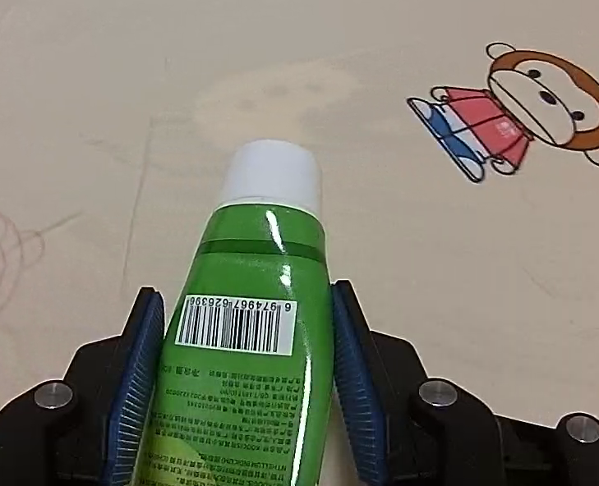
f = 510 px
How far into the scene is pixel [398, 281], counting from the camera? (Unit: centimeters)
approximately 17.4 cm

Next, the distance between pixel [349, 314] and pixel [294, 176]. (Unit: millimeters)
approximately 42 mm

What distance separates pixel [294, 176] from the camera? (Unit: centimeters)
approximately 13.0 cm

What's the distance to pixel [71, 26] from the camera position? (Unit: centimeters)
approximately 25.7 cm

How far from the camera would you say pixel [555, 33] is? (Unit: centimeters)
approximately 26.8 cm

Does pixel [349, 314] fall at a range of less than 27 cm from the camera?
yes

